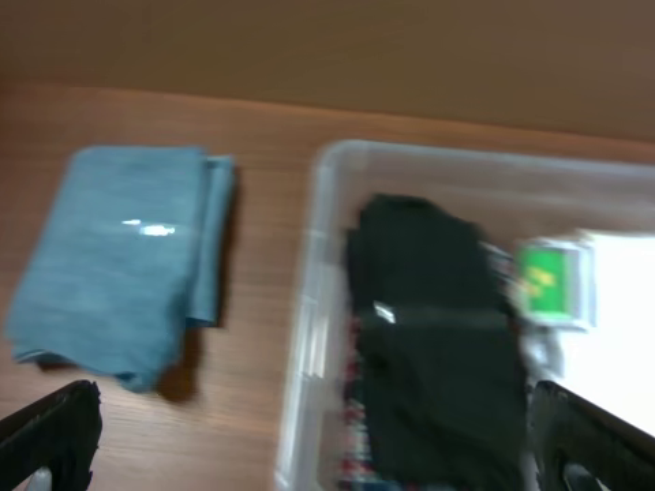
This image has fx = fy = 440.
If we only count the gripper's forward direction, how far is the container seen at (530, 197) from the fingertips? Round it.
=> I'd say 0.29 m.
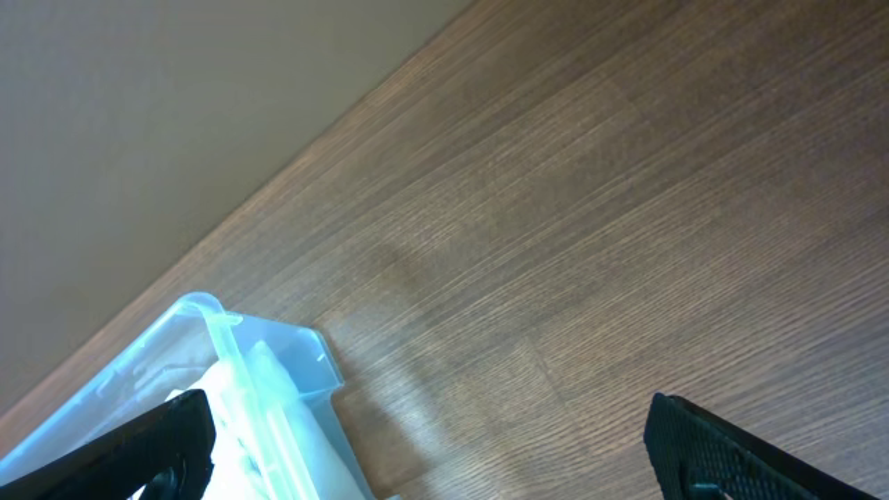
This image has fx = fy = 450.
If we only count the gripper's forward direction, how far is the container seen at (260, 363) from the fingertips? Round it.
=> I'd say 0.18 m.
